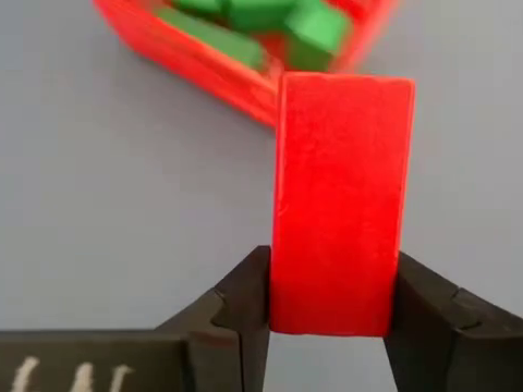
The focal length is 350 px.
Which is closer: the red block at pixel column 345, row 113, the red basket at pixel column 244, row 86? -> The red block, it seems.
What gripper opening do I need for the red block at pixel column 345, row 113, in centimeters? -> Best guess: 2.8 centimeters.
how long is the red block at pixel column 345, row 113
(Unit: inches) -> Probably 2.4 inches.
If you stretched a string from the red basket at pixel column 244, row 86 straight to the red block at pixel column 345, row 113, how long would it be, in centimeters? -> 11.3 centimeters or so.
